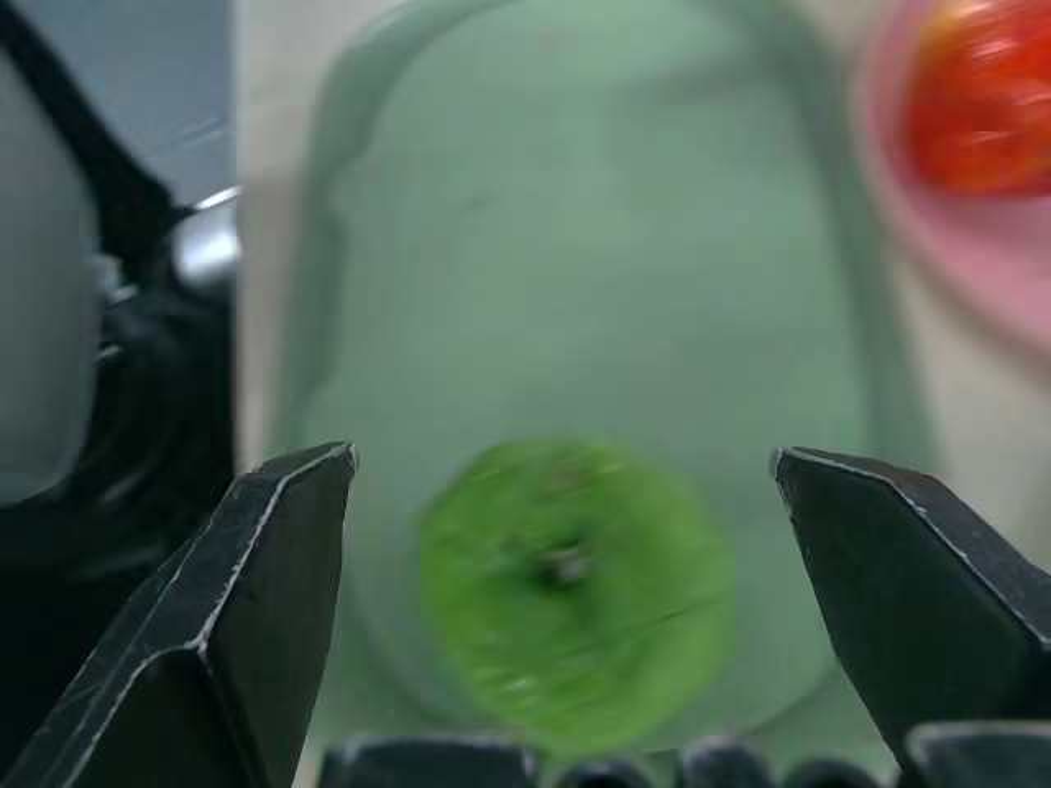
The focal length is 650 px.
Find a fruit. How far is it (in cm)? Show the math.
Pixel: (578, 573)
Edge pixels: (479, 458), (669, 711)
Span in the image = sqrt((669 - 479)**2 + (711 - 458)**2) = 316 px
True span ~ 6.3 cm
Distance = focal length * true span / span in the image = 650 * 6.3 / 316 = 13.0 cm
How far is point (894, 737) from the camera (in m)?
0.075
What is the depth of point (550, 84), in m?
0.252
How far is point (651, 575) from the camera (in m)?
0.127
